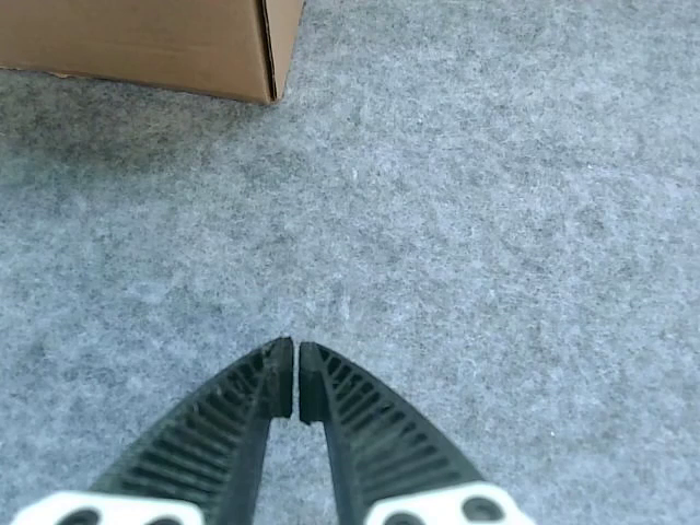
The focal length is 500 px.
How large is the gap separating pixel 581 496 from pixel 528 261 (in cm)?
7.5

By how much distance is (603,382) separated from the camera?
0.535ft

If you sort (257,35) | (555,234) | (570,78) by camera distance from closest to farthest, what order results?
(257,35) < (555,234) < (570,78)

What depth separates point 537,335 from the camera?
167 millimetres

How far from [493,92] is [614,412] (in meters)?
0.125

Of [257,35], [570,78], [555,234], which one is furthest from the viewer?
[570,78]

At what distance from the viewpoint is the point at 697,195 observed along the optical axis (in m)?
0.186

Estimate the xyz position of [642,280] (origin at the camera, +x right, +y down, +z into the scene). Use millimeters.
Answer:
(104, 8, 174)

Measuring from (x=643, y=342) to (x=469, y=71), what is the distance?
12.0 cm

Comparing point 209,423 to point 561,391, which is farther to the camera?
point 561,391

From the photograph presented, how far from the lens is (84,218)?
0.170m

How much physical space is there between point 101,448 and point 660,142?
0.224 m

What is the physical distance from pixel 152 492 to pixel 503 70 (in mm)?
192

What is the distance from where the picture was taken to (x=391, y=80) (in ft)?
0.647

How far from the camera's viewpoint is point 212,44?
160mm

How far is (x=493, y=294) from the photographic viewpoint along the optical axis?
0.170 meters

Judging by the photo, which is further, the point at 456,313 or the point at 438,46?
the point at 438,46

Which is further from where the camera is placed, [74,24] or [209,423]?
[74,24]

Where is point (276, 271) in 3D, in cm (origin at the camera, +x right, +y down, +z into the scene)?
(-2.3, 0.5, 16.8)

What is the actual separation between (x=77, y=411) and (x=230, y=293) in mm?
57

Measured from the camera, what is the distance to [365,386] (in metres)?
0.109

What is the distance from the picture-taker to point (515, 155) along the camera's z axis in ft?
0.619

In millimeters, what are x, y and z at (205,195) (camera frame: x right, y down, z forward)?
(-49, -22, 175)
